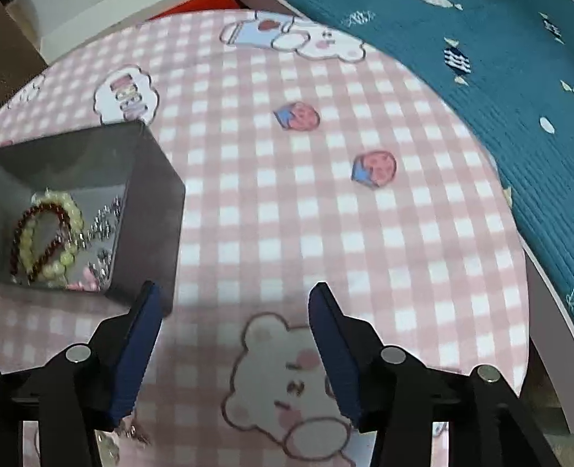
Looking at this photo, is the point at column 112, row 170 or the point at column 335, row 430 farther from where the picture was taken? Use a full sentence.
Measured from the camera, the farther of the point at column 112, row 170 and the point at column 335, row 430 is the point at column 112, row 170.
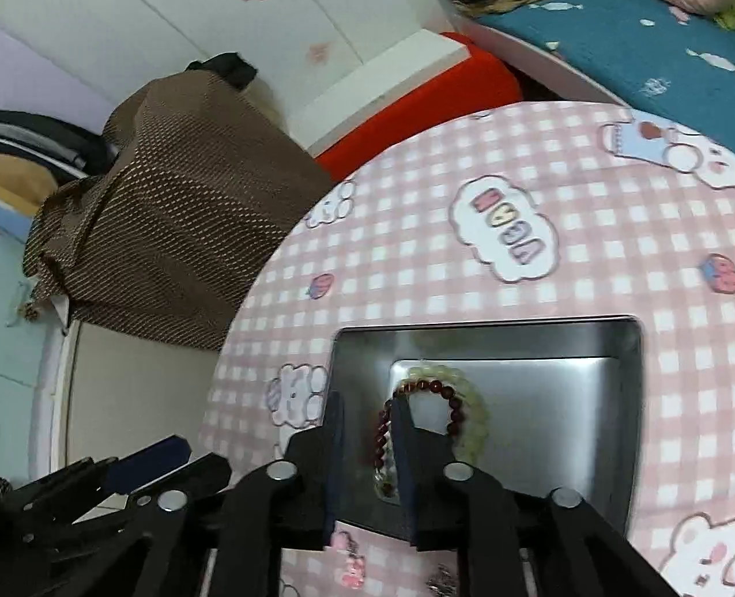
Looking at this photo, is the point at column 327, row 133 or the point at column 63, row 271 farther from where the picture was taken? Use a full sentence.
Measured from the camera, the farther of the point at column 327, row 133 and the point at column 63, row 271 is the point at column 327, row 133.
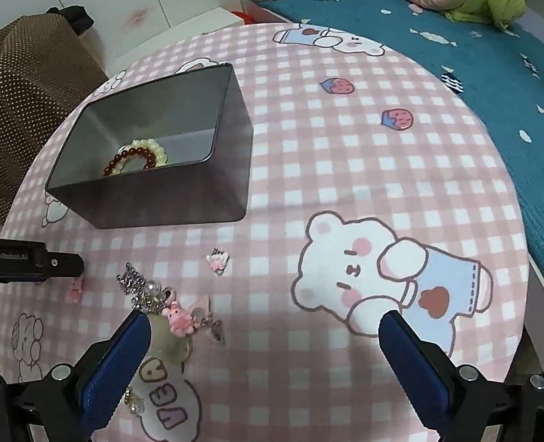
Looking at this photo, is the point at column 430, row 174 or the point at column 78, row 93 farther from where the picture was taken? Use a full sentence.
Measured from the camera, the farther of the point at column 430, row 174 and the point at column 78, row 93 is the point at column 78, row 93.
